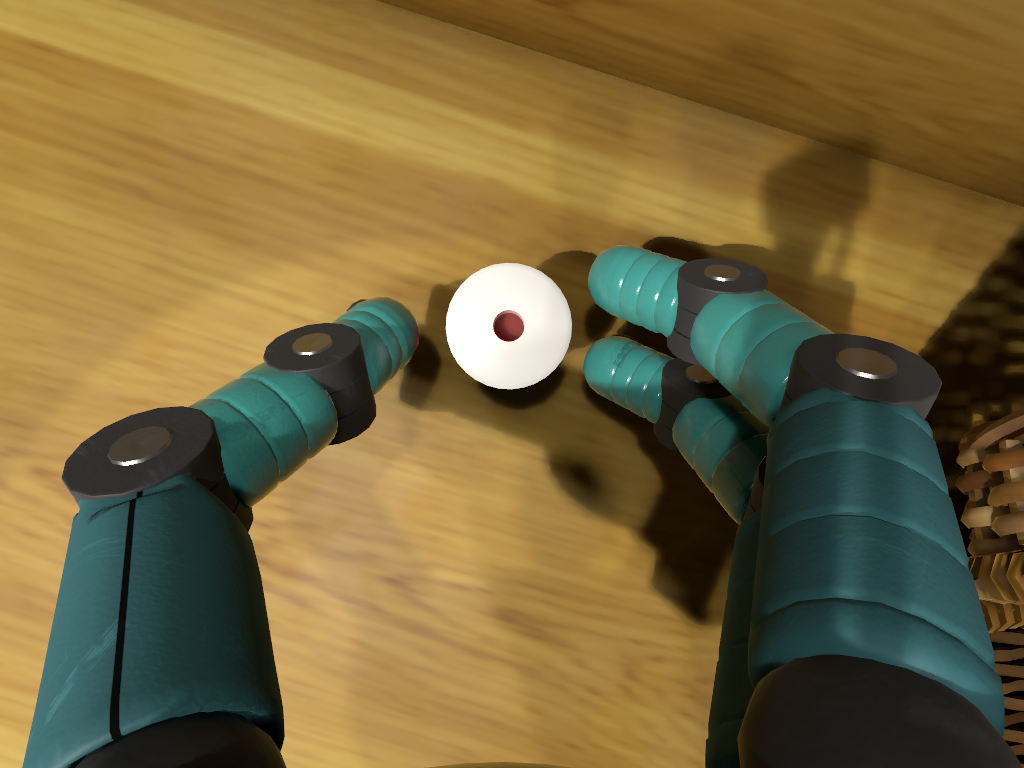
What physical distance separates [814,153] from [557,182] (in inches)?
3.03

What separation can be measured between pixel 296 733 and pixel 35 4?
0.763 feet

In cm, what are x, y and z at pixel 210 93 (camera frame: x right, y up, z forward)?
(-9.0, 8.7, 15.9)

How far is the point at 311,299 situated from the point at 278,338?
0.191ft

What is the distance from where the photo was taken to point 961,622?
0.043 meters

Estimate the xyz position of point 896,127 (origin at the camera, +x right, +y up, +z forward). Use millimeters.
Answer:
(102, 68, 141)

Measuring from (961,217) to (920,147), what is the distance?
0.029 metres

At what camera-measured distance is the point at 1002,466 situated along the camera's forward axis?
0.317 feet

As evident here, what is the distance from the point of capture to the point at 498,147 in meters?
0.159

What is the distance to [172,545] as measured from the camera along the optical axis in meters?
0.064

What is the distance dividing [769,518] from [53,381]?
196 millimetres

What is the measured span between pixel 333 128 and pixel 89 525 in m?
0.131

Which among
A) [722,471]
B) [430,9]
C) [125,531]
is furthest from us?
[430,9]

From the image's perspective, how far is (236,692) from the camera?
0.173 ft

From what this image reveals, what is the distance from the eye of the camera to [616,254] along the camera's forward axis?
11.3 cm

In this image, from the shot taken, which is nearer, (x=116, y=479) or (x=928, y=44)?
(x=116, y=479)

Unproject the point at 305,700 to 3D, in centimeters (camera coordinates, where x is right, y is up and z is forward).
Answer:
(-6.3, -9.7, 16.3)

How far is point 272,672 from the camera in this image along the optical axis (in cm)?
6.0

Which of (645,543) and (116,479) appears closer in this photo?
(116,479)

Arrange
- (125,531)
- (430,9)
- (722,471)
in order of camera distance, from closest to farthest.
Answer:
(125,531)
(722,471)
(430,9)

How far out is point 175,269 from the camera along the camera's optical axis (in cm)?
16.0

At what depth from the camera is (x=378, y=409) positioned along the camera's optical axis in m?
0.161

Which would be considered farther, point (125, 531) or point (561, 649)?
point (561, 649)
